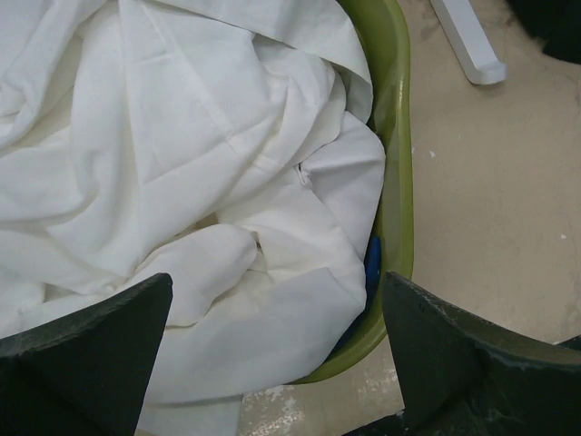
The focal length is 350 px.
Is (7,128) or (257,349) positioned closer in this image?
(257,349)

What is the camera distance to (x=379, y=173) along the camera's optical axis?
236mm

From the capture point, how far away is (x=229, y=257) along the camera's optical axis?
0.683 ft

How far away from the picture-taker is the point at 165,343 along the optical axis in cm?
17.6

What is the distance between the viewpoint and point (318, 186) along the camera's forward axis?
248mm

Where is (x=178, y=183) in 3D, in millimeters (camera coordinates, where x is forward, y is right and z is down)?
(199, -66, -21)

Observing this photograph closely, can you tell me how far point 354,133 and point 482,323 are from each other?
0.174m

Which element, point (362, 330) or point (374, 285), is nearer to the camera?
point (362, 330)

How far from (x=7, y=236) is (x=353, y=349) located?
20.0cm

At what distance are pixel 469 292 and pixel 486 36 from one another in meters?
0.286

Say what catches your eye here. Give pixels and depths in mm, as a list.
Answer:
- bin (397, 182): 213 mm
- shirt (182, 164): 199 mm

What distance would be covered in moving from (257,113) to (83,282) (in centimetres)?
14.0

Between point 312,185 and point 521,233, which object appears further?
point 521,233

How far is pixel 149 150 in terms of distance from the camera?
19.6 cm

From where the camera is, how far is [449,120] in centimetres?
39.7

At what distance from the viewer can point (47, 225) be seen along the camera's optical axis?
0.193 metres

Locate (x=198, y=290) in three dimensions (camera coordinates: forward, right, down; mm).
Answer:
(199, -55, 39)

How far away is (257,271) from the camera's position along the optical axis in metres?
0.234
